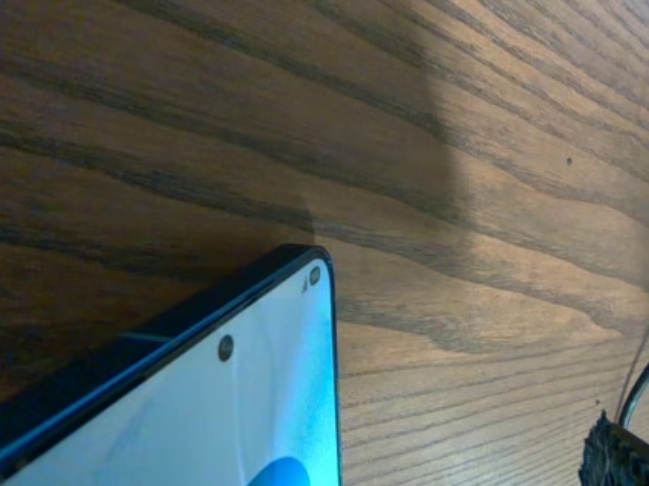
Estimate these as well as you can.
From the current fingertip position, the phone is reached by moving 0.029 m left, 0.025 m up and 0.024 m back.
